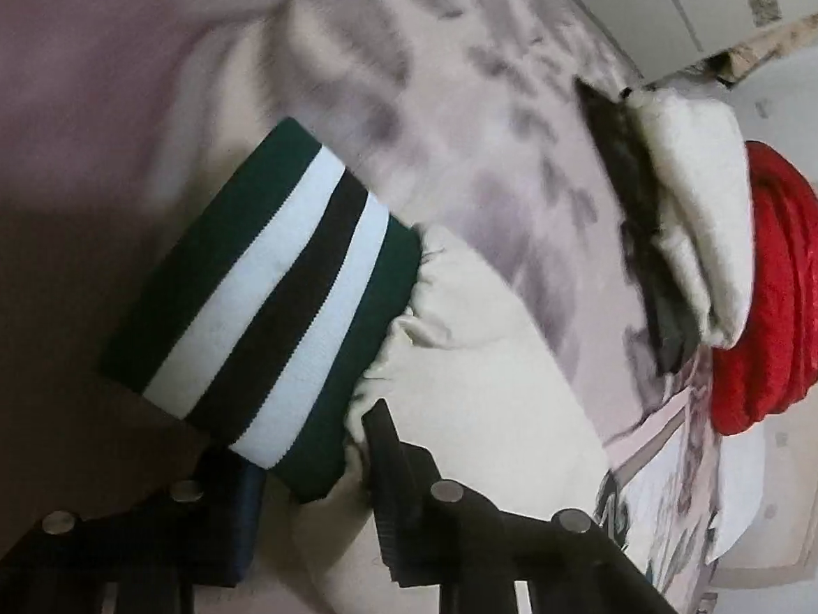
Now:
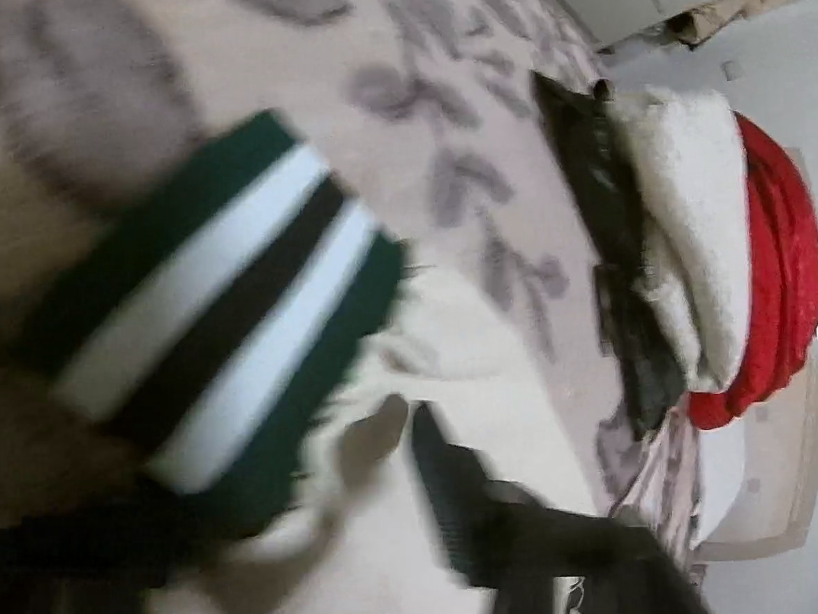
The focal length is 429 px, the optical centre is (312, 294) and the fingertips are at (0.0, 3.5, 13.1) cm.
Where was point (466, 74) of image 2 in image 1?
[529, 63]
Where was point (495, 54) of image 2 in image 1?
[549, 58]
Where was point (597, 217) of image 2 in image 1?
[621, 181]
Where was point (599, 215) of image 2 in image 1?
[621, 179]
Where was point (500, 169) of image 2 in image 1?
[551, 124]
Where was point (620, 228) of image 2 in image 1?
[637, 187]
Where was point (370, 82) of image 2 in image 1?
[475, 56]
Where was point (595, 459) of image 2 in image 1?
[625, 359]
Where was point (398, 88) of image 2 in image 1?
[490, 62]
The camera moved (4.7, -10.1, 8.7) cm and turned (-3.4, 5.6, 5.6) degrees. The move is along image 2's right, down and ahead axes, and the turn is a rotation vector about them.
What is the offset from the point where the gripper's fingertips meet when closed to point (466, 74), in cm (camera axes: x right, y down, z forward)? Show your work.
In image 1: (529, 63)
Lens distortion: too large to triangulate
Estimated depth: about 19.1 cm
Right of the camera: about 8.0 cm
Down from the camera: about -11.4 cm
Offset = (right, down, depth) - fingertips = (8.0, -11.4, 19.1) - (0.0, 3.5, 13.1) = (8.0, -14.9, 6.0) cm
Between the fingers? no
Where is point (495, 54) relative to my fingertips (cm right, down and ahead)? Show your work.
In image 1: (549, 58)
Lens distortion: too large to triangulate
Estimated depth: about 22.2 cm
Right of the camera: about 11.5 cm
Down from the camera: about -15.1 cm
Offset = (right, down, depth) - fingertips = (11.5, -15.1, 22.2) - (0.0, 3.5, 13.1) = (11.5, -18.6, 9.1) cm
Between the fingers? no
